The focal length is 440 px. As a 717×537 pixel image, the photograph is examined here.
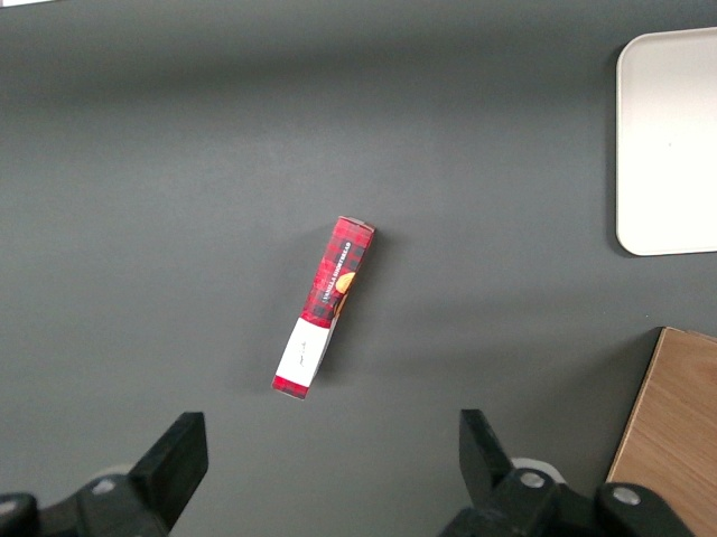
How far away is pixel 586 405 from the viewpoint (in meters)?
0.577

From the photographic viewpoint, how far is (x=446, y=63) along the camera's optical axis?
52.4 centimetres

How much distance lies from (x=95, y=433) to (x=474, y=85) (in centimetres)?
68.7

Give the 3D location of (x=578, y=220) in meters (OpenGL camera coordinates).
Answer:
(0.273, 0.067, -0.545)

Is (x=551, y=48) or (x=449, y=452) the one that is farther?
(x=449, y=452)

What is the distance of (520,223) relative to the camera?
0.547 m

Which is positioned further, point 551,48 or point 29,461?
point 29,461

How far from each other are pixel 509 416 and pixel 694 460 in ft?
0.655

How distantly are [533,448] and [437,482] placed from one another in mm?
141

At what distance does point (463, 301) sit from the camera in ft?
1.845

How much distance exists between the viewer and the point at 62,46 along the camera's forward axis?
53.7 centimetres

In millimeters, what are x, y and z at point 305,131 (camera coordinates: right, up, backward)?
(-70, 179, -542)

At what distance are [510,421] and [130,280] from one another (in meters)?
0.542

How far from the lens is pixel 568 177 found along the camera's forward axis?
0.538 meters

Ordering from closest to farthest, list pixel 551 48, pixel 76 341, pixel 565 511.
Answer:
pixel 565 511 → pixel 551 48 → pixel 76 341

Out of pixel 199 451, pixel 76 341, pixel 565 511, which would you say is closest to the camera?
pixel 565 511

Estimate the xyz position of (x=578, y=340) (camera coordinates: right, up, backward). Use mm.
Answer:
(283, -87, -565)

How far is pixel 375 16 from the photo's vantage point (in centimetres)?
52.0

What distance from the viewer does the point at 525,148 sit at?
1.755 feet

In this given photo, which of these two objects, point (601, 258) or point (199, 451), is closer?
point (199, 451)

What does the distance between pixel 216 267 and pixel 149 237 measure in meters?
0.096

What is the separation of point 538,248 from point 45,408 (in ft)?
2.301

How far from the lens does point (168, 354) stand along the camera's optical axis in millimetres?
586
